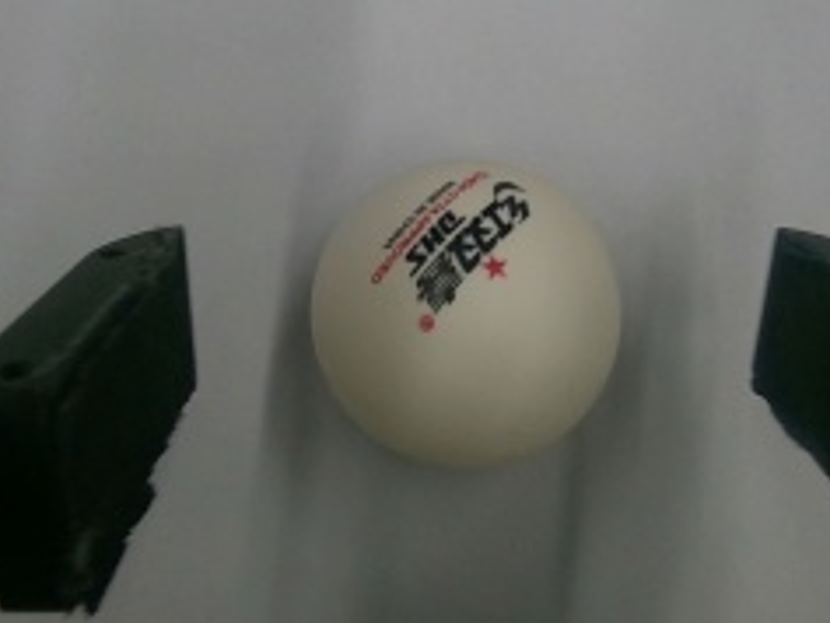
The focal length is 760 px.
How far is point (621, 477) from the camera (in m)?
0.12
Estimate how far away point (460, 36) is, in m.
0.13
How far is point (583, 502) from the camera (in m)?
0.12
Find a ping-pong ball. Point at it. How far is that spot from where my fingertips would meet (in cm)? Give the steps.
Where the fingertips would meet: pixel (474, 275), depth ≈ 11.4 cm
Ping-pong ball: pixel (464, 285), depth ≈ 8.4 cm
Forward = object depth - fingertip depth = 8.4 - 11.4 = -3.0 cm
Right of the fingertips ≈ -0.4 cm
Down from the fingertips ≈ -0.1 cm
Total distance = √(forward² + right² + down²) = √((-3.0)² + (-0.4)² + (-0.1)²) = 3.0 cm
